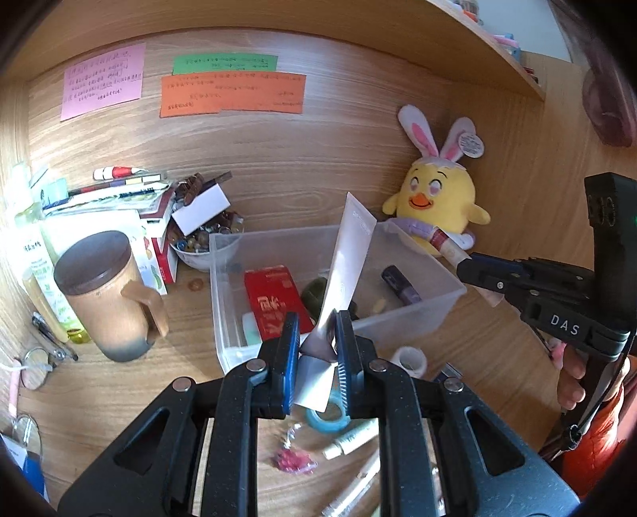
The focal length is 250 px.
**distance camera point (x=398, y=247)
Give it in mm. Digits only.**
342

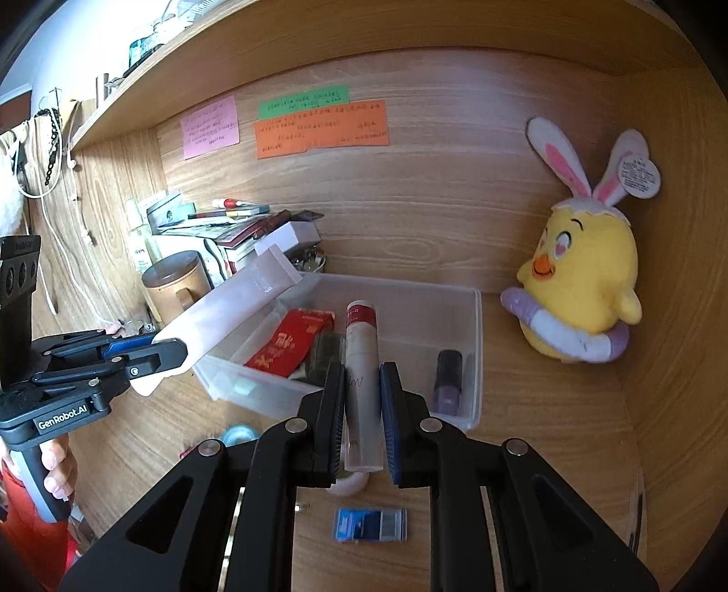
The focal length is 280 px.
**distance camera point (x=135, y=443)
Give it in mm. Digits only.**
209

